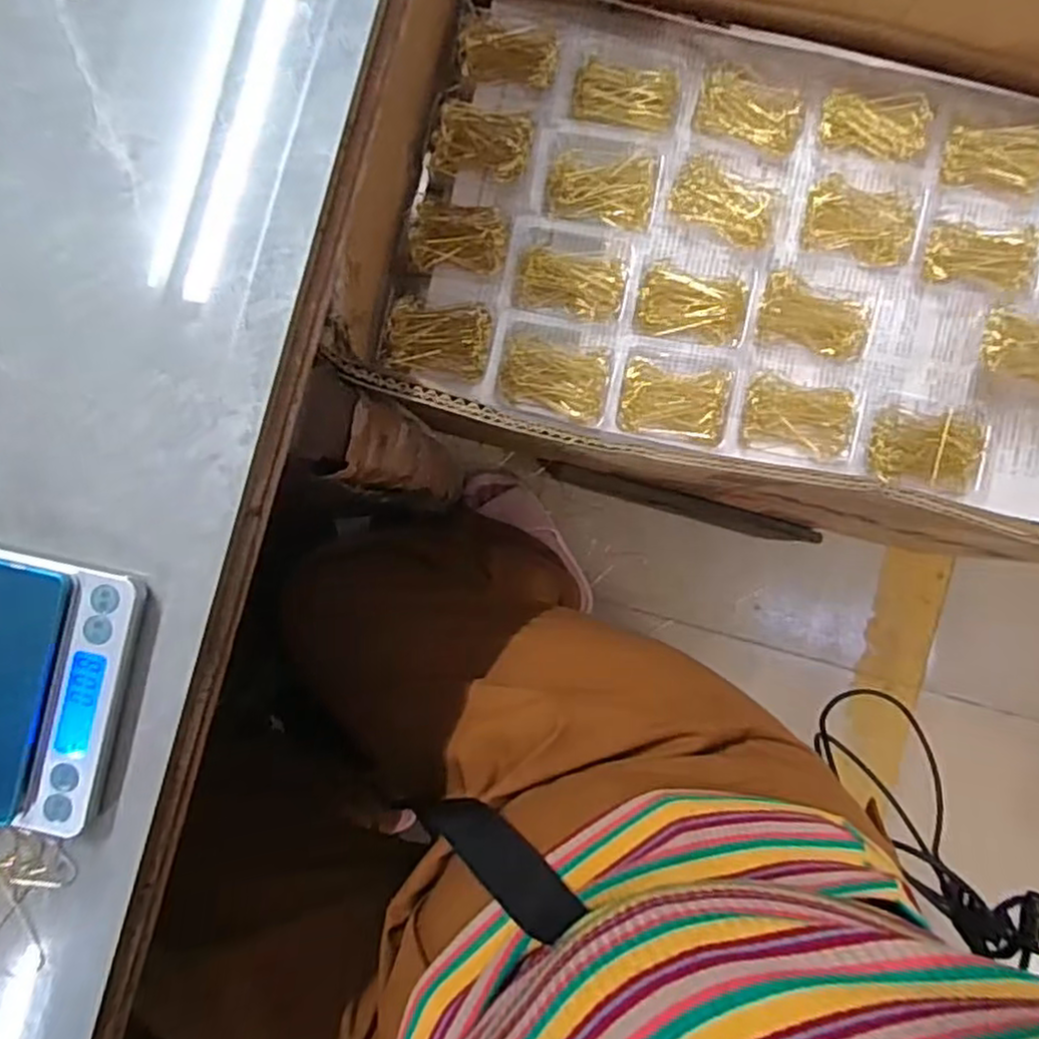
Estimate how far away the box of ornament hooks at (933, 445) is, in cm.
47.7
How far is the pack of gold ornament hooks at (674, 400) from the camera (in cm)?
47.7
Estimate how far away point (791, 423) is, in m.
0.461
